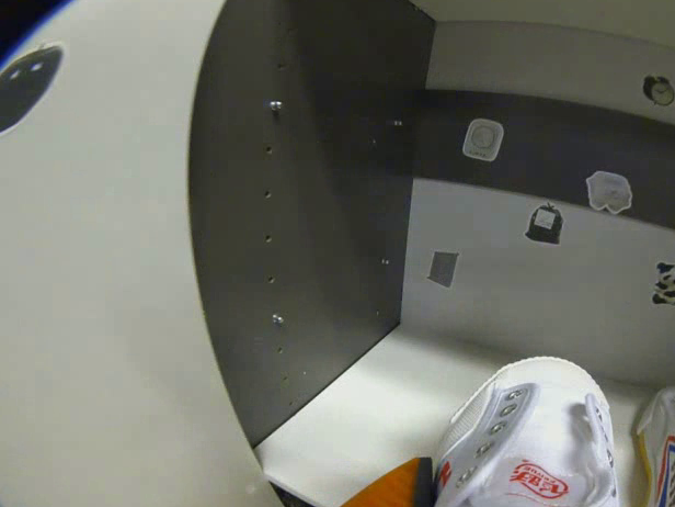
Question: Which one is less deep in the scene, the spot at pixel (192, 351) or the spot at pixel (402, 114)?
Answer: the spot at pixel (192, 351)

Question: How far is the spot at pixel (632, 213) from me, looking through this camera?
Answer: 9.1 inches

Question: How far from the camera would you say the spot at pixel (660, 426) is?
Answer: 6.7 inches

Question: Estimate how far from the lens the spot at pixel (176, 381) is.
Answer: 6.4 inches

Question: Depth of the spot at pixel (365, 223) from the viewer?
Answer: 12.3 inches

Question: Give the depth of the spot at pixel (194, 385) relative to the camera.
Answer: 6.8 inches

